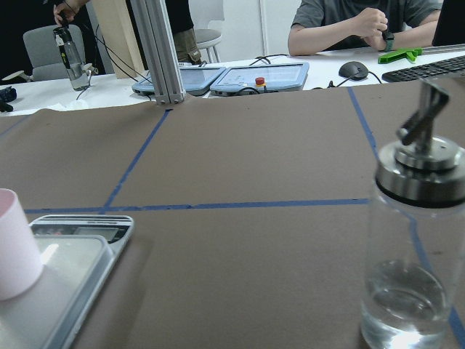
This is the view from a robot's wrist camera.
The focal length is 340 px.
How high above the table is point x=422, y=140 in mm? 174 millimeters
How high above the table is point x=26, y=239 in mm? 82 millimeters
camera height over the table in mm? 278 millimeters
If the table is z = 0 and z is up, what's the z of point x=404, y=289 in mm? 69 millimeters
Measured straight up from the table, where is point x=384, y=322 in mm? 33 millimeters
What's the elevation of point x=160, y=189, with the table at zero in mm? 0 millimeters
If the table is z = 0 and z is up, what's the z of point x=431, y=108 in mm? 195 millimeters
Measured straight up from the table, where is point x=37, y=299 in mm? 36 millimeters
